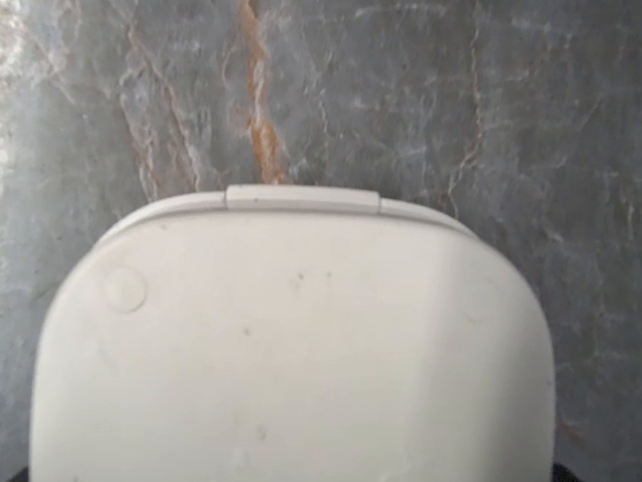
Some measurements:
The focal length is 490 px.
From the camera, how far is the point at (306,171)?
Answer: around 117 mm
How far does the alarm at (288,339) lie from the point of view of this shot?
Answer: around 72 mm
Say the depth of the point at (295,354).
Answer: around 73 mm
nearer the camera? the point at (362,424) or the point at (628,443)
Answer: the point at (362,424)
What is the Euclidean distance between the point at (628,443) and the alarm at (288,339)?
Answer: around 112 mm
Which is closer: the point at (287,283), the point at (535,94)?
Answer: the point at (287,283)
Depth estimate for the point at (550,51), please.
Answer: around 122 mm
